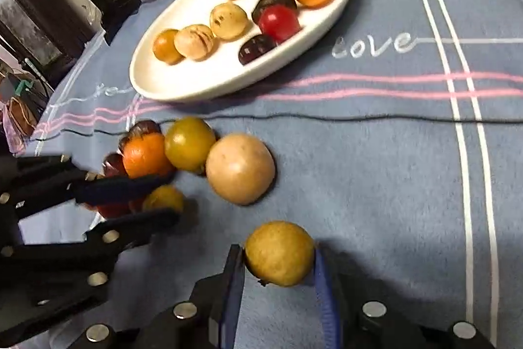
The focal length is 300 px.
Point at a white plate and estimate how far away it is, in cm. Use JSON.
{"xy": [168, 85], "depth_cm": 27.9}
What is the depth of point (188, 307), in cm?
7.7
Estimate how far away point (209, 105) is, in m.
0.247
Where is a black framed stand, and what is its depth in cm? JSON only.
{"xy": [117, 8], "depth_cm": 49.6}
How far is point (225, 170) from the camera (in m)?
0.175
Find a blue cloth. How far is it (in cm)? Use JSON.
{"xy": [476, 134], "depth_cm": 14.2}
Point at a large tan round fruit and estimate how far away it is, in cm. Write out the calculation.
Position in the image: (278, 251)
Edges: (244, 244), (313, 260)
Span in pixels = sqrt((313 - 244)^2 + (260 - 244)^2) = 71 px
Real span: about 2.7 cm
Distance = focal length * real span / span in pixels = 300 * 2.7 / 71 = 11.4 cm
